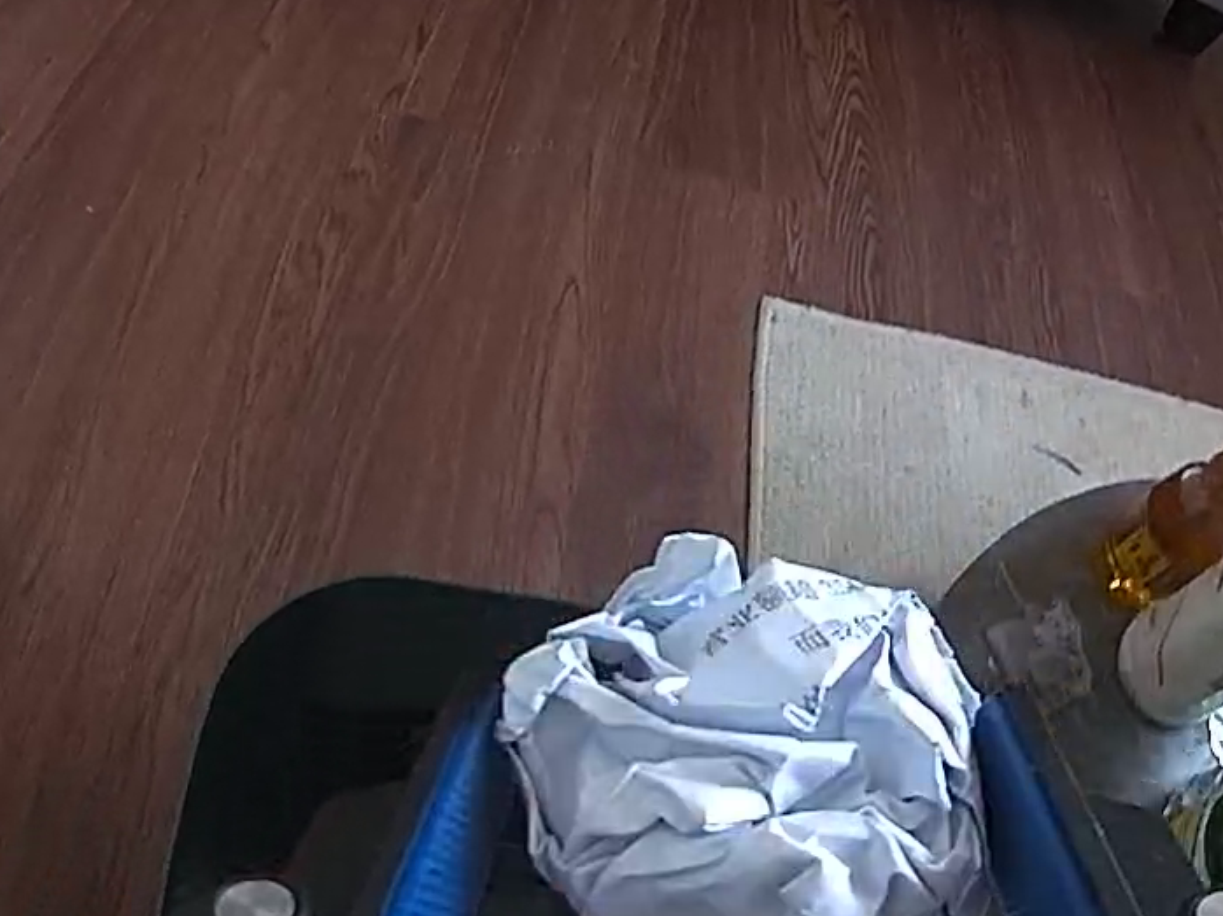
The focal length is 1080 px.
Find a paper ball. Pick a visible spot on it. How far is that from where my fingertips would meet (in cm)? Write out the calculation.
Where the fingertips would meet: at (737, 710), depth ≈ 13.1 cm
Paper ball: at (749, 759), depth ≈ 10.2 cm
Forward = object depth − fingertip depth = 10.2 − 13.1 = -2.9 cm
Right of the fingertips ≈ 0.1 cm
Down from the fingertips ≈ -0.3 cm
Straight-line distance = √(forward² + right² + down²) = √((-2.9)² + 0.1² + (-0.3)²) = 2.9 cm
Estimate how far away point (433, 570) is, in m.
0.601
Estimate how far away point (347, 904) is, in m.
0.080
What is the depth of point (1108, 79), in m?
1.085
